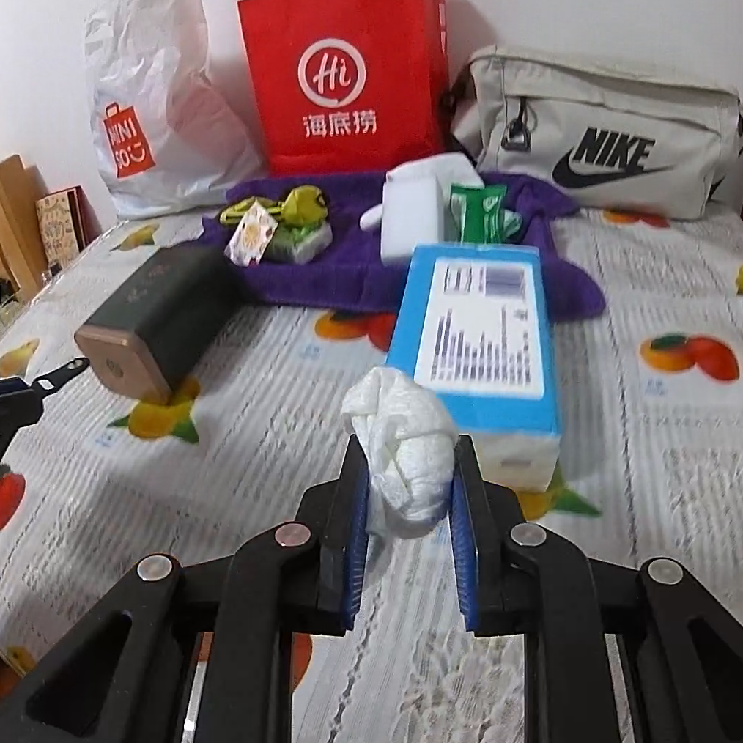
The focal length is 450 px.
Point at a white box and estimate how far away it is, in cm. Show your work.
Location: (411, 209)
Opposite edges: (382, 219), (445, 219)
Span in pixels = 445 - 382 = 63 px
Physical span ≈ 5.5 cm
Distance from the camera = focal length × physical span / span in pixels = 450 × 5.5 / 63 = 39.3 cm
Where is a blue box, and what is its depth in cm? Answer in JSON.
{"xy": [473, 334], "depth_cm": 24.2}
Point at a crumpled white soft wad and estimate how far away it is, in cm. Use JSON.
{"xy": [401, 420], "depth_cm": 10.9}
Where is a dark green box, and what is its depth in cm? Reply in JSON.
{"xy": [160, 318], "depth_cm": 28.1}
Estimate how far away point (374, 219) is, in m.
0.427
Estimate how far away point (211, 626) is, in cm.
6.1
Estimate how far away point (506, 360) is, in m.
0.226
